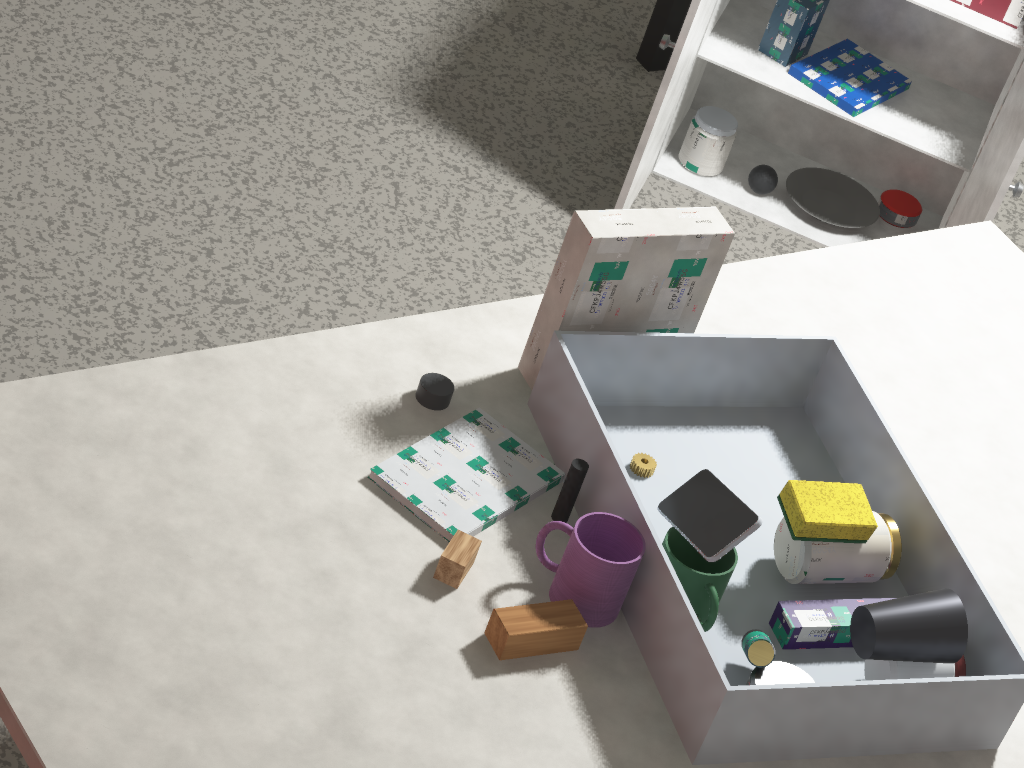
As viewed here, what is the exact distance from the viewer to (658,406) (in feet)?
11.15

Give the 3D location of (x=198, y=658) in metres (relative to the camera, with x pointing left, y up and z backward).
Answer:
(0.335, -0.293, -2.833)

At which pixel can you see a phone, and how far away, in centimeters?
[709,515], 304.3 centimeters

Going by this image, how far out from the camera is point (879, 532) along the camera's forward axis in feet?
10.46

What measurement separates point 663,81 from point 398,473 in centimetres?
164.1

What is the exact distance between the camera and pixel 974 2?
469.6cm

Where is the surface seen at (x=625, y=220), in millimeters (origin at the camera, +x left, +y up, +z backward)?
(-139, 200, -3247)

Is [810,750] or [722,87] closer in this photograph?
[810,750]

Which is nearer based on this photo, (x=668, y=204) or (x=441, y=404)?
(x=441, y=404)

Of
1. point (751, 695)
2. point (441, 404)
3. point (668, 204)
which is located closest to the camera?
point (751, 695)

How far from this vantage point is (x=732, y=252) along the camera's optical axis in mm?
4888

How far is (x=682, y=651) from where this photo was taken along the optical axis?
2.94 m

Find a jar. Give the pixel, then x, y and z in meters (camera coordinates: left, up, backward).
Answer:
(839,556), at (-0.390, -0.206, -3.161)

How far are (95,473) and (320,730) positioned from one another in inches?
17.02

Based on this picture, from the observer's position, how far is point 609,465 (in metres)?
3.12

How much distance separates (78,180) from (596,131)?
42.48 inches

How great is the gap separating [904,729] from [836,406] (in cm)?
54.8

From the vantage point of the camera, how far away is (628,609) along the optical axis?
3.07 metres

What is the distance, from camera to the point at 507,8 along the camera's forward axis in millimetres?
5346
